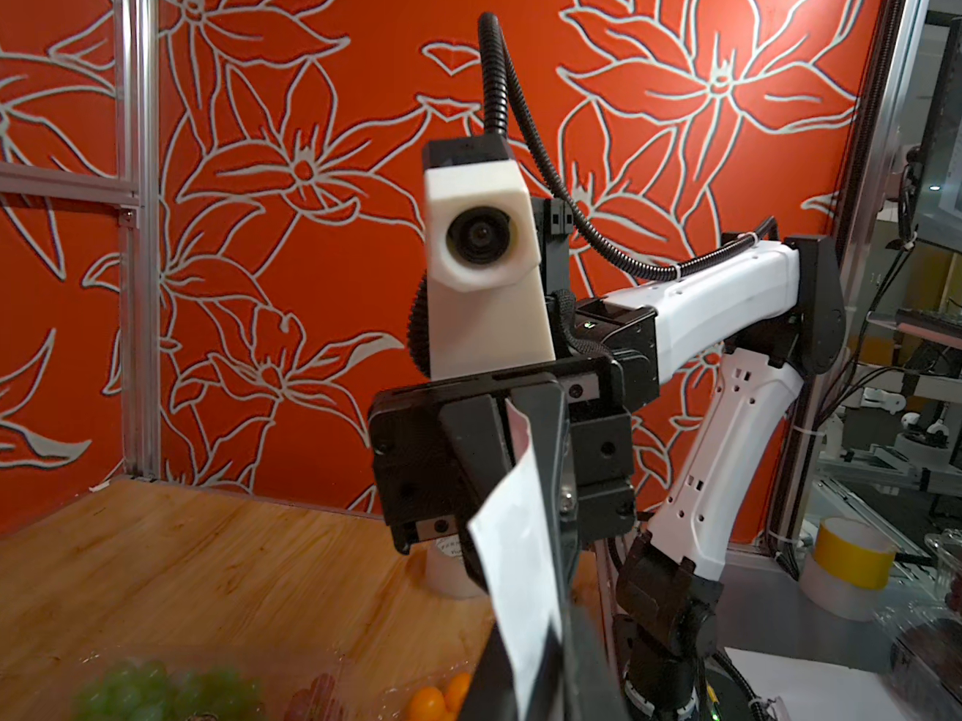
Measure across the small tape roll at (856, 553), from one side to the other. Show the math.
True span ≈ 8.1 cm
Edge pixels: (845, 580), (863, 524)
Span in pixels = sqrt((863 - 845)^2 + (580 - 524)^2) = 59 px
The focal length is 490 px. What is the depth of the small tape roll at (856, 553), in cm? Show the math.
Depth = focal length * true span / span in pixels = 490 * 8.1 / 59 = 67.3 cm
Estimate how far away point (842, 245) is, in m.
0.699
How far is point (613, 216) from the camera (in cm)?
72.0
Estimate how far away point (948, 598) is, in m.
0.535
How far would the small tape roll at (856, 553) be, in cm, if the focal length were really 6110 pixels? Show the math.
Depth = focal length * true span / span in pixels = 6110 * 8.1 / 59 = 838.8 cm
